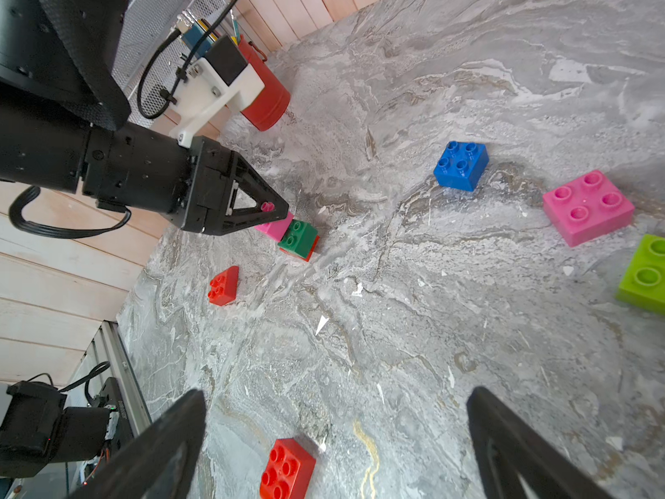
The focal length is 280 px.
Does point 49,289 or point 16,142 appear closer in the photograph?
point 16,142

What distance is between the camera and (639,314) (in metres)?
0.150

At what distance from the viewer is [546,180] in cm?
20.5

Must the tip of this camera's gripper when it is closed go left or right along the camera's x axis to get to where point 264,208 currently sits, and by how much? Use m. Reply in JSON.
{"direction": "left", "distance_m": 0.065}

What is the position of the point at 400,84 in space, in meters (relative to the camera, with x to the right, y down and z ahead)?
(0.088, -0.198, 0.354)

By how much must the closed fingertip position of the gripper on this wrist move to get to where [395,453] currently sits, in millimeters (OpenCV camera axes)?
(42, 85, 102)

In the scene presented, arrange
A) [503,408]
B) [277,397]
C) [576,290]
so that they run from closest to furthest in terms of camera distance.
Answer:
[503,408]
[576,290]
[277,397]

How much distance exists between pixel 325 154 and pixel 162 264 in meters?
0.435

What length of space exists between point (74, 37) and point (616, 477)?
33.7cm

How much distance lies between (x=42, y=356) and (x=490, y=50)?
0.928m

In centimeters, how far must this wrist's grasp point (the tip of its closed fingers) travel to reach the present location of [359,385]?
15.0

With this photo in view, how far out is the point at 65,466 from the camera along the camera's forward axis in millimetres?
476

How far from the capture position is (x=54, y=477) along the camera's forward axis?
478 millimetres

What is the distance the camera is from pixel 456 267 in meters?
0.222

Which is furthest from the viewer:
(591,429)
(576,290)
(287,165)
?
(287,165)

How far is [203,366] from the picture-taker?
37.4 centimetres

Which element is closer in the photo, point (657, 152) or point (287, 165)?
point (657, 152)

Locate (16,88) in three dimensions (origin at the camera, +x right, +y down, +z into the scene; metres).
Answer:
(-0.168, -0.080, 0.151)

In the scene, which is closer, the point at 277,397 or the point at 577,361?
the point at 577,361

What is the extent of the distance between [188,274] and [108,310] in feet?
1.002

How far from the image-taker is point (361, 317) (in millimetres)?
257

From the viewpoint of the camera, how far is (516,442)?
0.229 ft

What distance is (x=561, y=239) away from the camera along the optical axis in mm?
186

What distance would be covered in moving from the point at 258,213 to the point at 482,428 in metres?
0.215

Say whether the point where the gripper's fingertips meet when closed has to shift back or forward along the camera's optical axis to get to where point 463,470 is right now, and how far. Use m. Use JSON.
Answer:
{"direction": "forward", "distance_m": 0.076}

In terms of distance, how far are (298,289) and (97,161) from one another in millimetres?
203

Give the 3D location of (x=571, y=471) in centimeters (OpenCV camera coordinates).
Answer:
(5.2, 4.5, 5.9)
